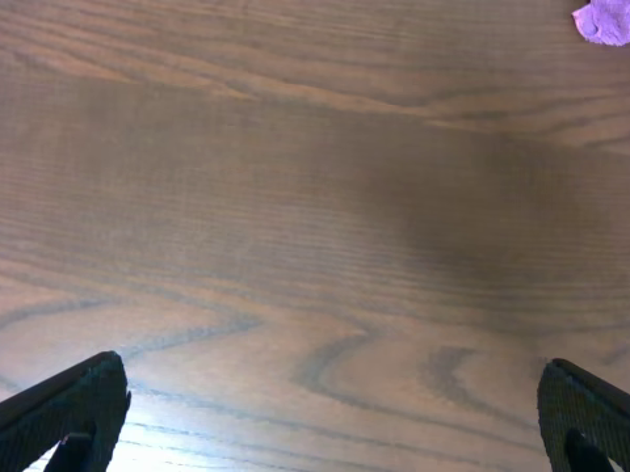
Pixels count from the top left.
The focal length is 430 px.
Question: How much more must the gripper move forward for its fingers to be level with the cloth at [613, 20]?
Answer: 14 inches forward.

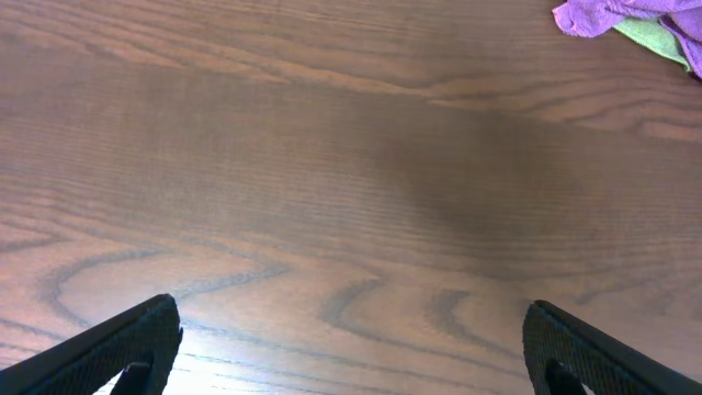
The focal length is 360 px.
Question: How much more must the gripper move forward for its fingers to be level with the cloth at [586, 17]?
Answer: 14 inches forward.

